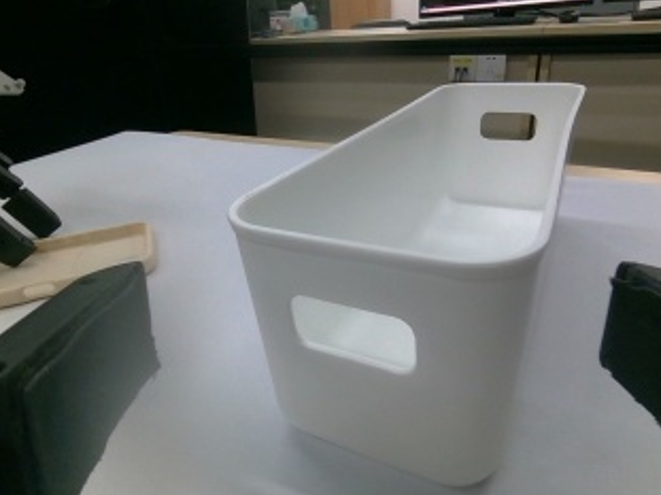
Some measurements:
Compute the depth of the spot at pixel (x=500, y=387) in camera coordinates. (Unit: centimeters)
About 13.2 cm.
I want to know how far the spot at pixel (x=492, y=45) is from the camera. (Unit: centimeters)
About 108.2 cm.
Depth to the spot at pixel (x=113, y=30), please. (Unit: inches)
About 61.0 in.
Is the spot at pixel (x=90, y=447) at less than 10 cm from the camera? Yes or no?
Yes.
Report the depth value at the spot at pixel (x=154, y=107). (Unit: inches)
About 63.7 in.
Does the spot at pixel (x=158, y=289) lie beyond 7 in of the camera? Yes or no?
Yes.
